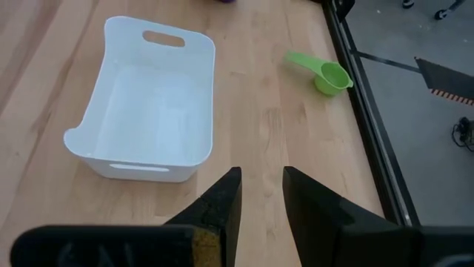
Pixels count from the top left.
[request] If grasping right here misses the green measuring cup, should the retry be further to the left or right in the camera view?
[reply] right
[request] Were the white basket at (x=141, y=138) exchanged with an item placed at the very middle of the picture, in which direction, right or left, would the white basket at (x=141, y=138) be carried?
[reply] right
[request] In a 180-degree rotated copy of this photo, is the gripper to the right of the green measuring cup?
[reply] yes
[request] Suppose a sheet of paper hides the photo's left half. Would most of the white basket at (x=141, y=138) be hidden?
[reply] yes
